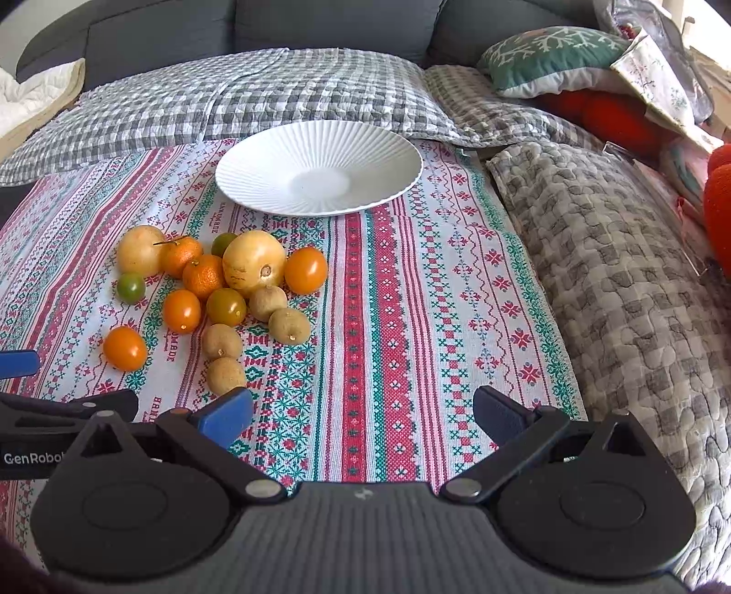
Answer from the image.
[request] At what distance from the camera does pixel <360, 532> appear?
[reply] 4.6 centimetres
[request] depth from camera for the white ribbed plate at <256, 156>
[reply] 34.6 centimetres
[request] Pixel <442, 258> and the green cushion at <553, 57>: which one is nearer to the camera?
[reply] Pixel <442, 258>
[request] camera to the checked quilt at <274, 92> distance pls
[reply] 42.1 centimetres
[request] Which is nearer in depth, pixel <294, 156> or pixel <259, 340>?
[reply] Pixel <259, 340>
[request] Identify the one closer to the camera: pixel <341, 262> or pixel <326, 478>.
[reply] Pixel <326, 478>
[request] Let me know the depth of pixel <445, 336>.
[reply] 23.7 centimetres
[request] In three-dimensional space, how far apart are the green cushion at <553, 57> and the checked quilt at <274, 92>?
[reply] 43.9 centimetres
